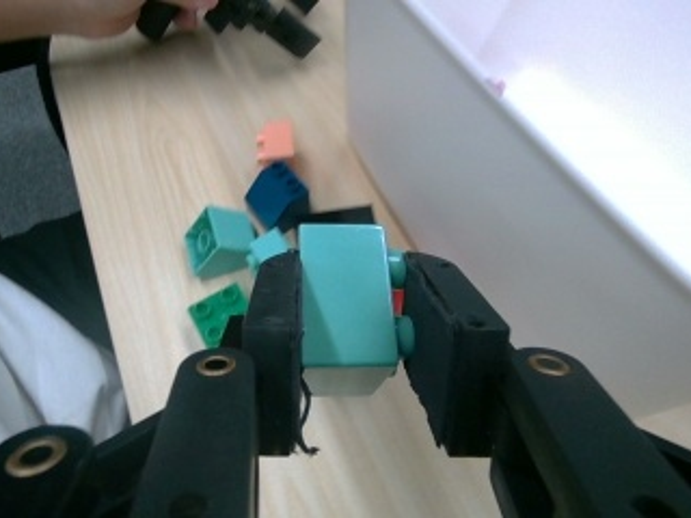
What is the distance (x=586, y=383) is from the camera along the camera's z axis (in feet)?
0.220

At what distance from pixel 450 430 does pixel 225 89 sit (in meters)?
0.354

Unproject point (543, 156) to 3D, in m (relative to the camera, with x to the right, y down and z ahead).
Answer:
(0.059, -0.031, 0.145)

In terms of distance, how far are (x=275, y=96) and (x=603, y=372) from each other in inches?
11.71

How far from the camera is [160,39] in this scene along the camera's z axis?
402 mm

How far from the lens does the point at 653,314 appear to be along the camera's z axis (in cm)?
13.5

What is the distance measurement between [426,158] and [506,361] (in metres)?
0.158

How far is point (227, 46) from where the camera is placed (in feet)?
1.307

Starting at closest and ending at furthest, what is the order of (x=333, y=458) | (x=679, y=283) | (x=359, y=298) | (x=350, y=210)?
1. (x=359, y=298)
2. (x=679, y=283)
3. (x=333, y=458)
4. (x=350, y=210)

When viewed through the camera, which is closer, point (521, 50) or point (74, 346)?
point (74, 346)

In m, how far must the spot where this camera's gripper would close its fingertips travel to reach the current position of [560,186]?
0.076

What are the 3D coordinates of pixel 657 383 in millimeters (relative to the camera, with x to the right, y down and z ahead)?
(99, 40, 156)

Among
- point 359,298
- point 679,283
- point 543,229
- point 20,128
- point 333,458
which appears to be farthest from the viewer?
point 20,128

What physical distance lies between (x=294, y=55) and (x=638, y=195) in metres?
0.264

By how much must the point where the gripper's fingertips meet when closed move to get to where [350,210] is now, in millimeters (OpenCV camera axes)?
(2, -35, 161)

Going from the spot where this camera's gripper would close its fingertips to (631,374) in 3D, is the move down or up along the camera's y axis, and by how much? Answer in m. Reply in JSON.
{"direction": "down", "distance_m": 0.031}

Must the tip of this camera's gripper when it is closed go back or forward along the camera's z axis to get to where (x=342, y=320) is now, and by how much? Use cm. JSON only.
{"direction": "back", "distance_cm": 2.0}

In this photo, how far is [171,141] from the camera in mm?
341

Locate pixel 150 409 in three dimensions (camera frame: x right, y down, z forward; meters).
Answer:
(-0.105, 0.081, 0.244)

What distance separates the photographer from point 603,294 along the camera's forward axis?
14.8cm

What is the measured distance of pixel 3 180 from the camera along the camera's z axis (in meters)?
1.098

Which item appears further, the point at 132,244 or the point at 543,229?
the point at 132,244

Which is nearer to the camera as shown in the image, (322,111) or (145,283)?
(145,283)

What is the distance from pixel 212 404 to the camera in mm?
59

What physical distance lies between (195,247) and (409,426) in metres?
0.162

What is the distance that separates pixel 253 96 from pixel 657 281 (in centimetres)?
31.4

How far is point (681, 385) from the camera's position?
15.2 centimetres
